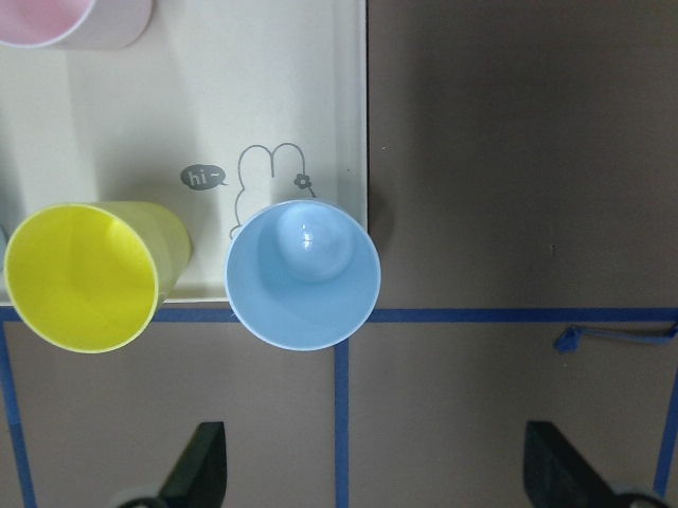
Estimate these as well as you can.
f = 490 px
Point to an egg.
This photo doesn't show any egg.
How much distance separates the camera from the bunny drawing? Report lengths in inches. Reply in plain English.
Along the camera's viewing axis, the bunny drawing is 12.3 inches out.
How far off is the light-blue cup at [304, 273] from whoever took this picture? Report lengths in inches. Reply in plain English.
The image puts the light-blue cup at [304, 273] at a depth of 12.6 inches.
